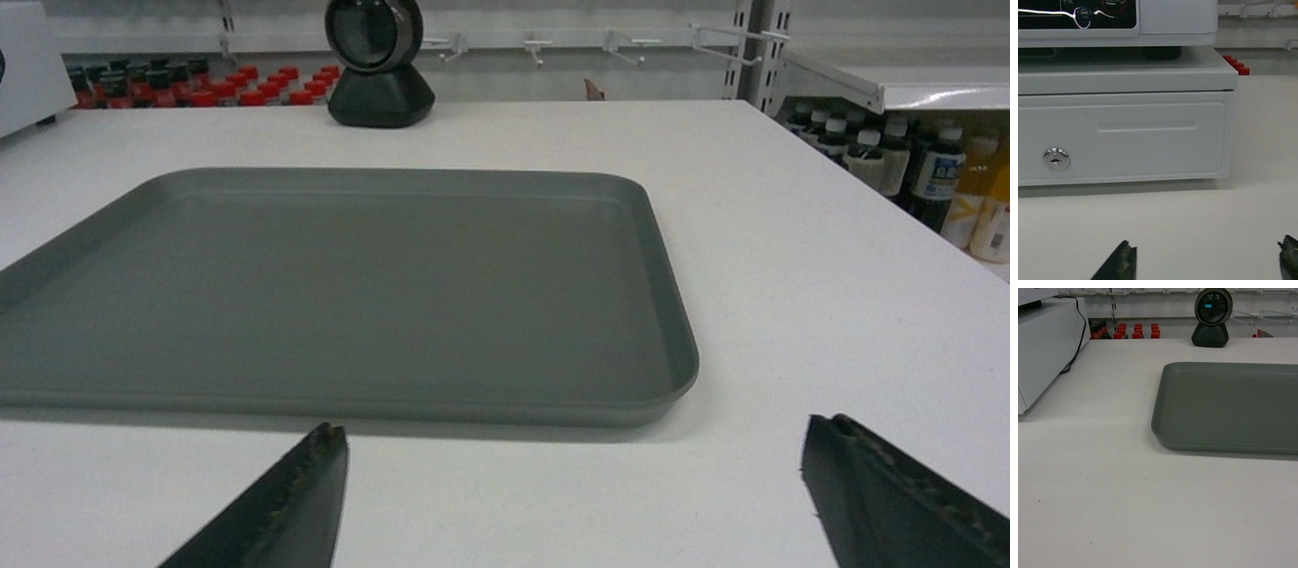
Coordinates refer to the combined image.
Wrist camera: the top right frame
the small round lock at (1056, 159) breadth:
2.2 cm
estimated 3D distance, the white cash drawer at (1075, 139) to the register at (1067, 12):
9.5 cm
the register at (1067, 12)-the white cash drawer at (1075, 139) closer to camera:
the register
